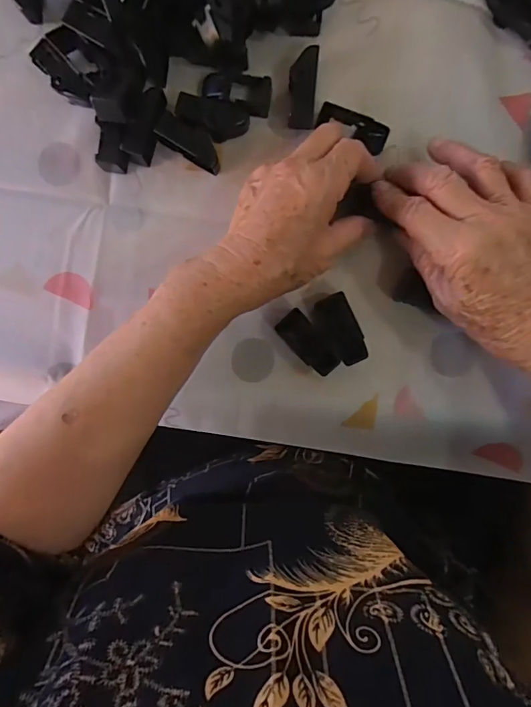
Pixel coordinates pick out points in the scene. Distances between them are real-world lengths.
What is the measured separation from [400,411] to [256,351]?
4.56 inches

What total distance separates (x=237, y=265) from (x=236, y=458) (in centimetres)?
19.5

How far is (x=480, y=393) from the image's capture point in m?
0.334

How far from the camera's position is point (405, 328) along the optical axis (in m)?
0.332

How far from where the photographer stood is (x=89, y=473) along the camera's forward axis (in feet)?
0.873

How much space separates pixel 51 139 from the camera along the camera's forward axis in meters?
0.335

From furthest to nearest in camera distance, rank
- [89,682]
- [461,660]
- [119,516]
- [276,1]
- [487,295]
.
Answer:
[119,516], [276,1], [487,295], [461,660], [89,682]

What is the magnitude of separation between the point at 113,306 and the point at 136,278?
2.7cm

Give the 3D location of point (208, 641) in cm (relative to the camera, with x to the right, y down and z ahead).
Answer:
(-2.7, 13.5, 21.3)

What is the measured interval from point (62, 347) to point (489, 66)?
14.66 inches

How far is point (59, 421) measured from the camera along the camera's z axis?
25.5 cm

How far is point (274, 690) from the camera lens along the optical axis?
19.0 cm

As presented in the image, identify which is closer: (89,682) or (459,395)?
(89,682)

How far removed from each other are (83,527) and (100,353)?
10.8 cm

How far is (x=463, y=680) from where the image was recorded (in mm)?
208

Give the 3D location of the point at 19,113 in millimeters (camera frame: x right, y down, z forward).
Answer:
(-180, -175, 333)

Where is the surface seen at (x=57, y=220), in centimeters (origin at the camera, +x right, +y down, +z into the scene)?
(-15.4, -9.9, 33.7)

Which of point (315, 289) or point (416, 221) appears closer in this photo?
point (416, 221)

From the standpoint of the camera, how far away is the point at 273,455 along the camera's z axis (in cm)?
40.3

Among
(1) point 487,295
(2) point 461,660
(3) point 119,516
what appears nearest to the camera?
(2) point 461,660

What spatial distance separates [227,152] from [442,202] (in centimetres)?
15.7

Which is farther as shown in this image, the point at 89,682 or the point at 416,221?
the point at 416,221

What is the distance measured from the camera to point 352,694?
198 mm
